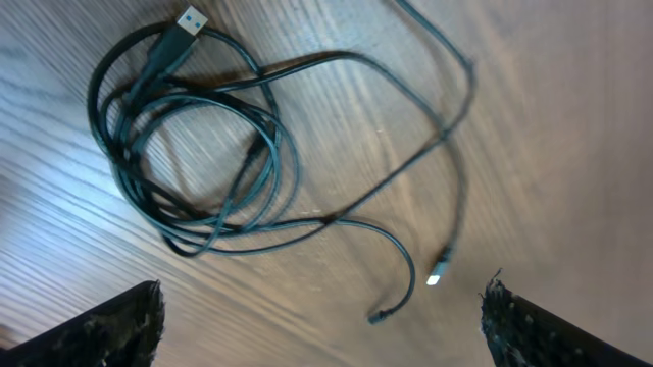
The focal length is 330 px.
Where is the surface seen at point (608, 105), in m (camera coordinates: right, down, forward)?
(0.276, -0.077, 0.322)

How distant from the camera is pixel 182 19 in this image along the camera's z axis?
0.20 meters

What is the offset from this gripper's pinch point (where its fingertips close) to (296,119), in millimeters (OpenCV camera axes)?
(-22, -81, 151)

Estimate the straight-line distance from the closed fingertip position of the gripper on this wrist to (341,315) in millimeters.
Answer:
304

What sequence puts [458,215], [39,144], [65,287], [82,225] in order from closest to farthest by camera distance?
[39,144] → [82,225] → [65,287] → [458,215]

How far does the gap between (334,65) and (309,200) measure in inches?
4.41

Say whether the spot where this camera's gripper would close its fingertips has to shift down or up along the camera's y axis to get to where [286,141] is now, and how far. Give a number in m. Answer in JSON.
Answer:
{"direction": "up", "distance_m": 0.066}

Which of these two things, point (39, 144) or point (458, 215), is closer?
point (39, 144)

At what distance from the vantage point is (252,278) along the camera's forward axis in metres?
0.31

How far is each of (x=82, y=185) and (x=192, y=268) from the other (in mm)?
109

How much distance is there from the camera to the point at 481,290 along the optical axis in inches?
16.73

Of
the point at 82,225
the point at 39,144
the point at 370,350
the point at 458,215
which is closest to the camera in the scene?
the point at 39,144

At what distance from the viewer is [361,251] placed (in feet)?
1.09

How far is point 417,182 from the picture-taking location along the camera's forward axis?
12.11 inches

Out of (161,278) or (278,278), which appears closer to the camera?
(161,278)

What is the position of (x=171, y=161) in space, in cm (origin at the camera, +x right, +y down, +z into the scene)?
(-11.2, -1.6, 23.7)

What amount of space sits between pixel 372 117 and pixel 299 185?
8.0cm

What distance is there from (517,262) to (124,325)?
1.469 feet

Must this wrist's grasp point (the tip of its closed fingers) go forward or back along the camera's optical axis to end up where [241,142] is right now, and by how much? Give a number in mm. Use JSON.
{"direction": "forward", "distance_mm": 149}

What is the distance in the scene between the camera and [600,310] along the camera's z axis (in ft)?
1.81

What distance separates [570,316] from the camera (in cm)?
53.2

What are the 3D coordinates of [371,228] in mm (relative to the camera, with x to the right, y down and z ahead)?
(42, 43, 319)

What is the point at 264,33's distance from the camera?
0.21m

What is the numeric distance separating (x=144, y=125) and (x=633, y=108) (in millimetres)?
448

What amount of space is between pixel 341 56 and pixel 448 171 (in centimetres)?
15.1

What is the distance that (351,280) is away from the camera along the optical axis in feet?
1.15
